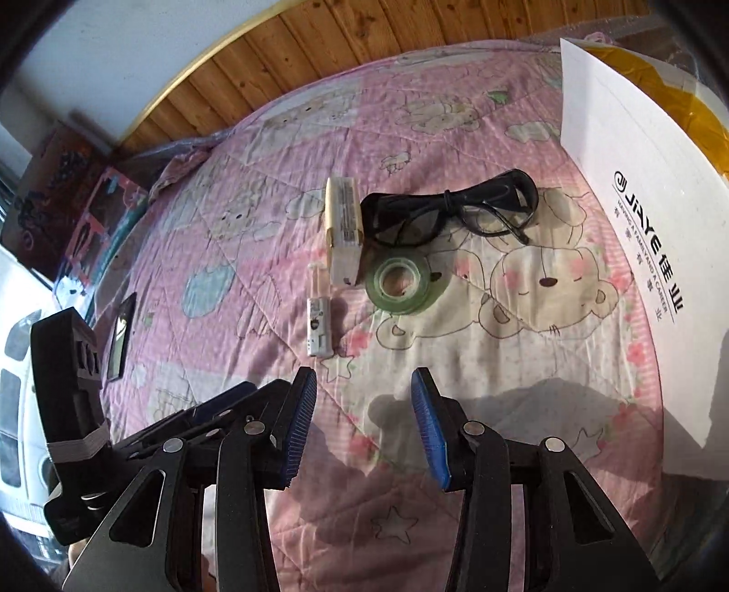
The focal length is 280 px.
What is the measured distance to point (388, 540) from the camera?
0.131m

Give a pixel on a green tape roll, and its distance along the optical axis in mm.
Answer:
(401, 282), 205 mm

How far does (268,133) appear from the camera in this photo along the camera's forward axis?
0.448 m

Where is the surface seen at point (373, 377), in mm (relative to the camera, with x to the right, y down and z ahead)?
(9, 51, 186)

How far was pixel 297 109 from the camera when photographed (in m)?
0.451

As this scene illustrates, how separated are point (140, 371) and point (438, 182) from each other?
0.463m

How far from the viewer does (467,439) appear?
0.241ft

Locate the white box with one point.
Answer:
(638,218)

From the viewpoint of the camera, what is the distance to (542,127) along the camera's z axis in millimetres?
215

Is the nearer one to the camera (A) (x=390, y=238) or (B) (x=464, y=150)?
(A) (x=390, y=238)

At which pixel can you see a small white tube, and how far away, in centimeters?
(319, 318), 21.1 centimeters

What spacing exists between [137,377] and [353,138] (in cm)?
46.3

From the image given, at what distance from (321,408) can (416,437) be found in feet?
0.234

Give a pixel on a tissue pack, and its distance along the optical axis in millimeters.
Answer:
(344, 232), 184 millimeters

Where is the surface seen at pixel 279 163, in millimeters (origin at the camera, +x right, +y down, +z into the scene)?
(-120, -204, 367)

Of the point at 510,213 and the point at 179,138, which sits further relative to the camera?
the point at 179,138

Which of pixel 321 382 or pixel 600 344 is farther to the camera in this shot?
pixel 321 382

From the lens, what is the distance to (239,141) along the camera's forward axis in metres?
0.497

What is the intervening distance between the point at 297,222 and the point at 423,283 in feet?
0.535

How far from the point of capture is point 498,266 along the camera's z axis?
0.593 feet

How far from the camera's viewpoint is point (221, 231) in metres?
0.354
